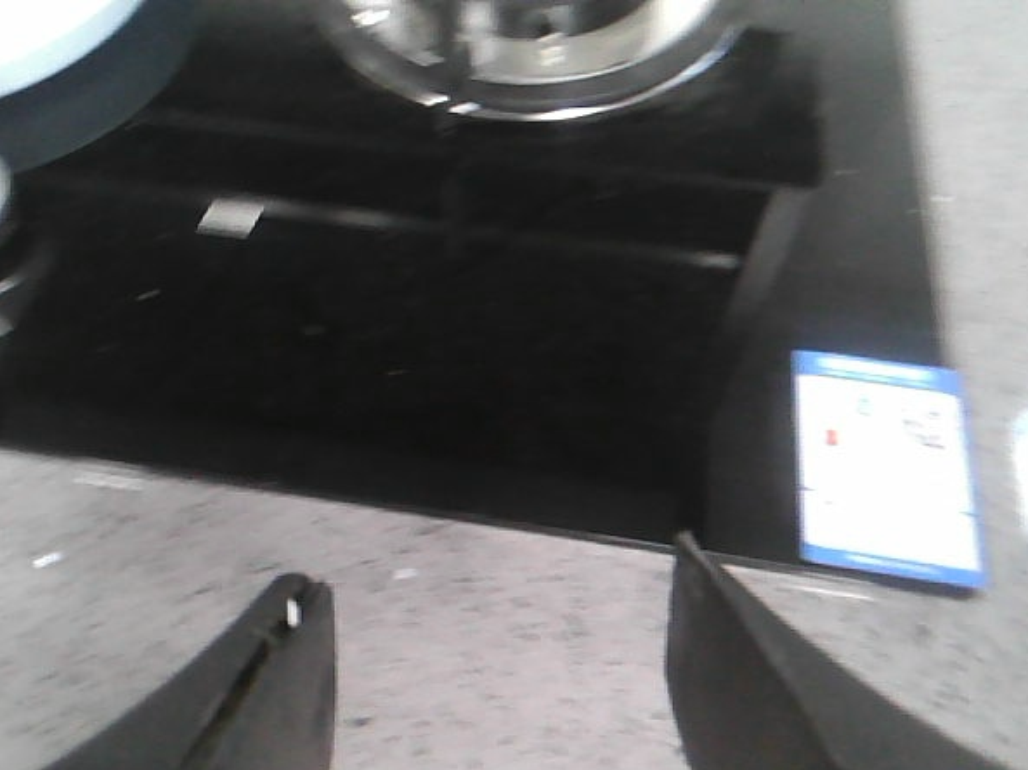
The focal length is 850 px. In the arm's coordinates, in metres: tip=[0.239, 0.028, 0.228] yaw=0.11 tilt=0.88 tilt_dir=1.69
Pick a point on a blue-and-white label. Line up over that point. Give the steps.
Blue-and-white label: pixel (888, 458)
Where the gripper would land: (506, 751)
Error right in the image: about 0.110 m
Error up in the image: about 0.075 m
Image right, in the arm's axes = (cos(yaw), sin(yaw)) = (cos(0.11), sin(0.11)) = (0.994, 0.110)
Image up, in the arm's axes = (-sin(yaw), cos(yaw)) = (-0.110, 0.994)
Move = error right * image right + error up * image up = 0.110 * (0.994, 0.110) + 0.075 * (-0.110, 0.994) = (0.101, 0.087) m
New position = tip + move = (0.239, 0.028) + (0.101, 0.087) = (0.340, 0.115) m
Length of the move = sqrt(0.101^2 + 0.087^2) = 0.133 m
Already lined up (within 0.02 m)? 0.133 >= 0.02, so no
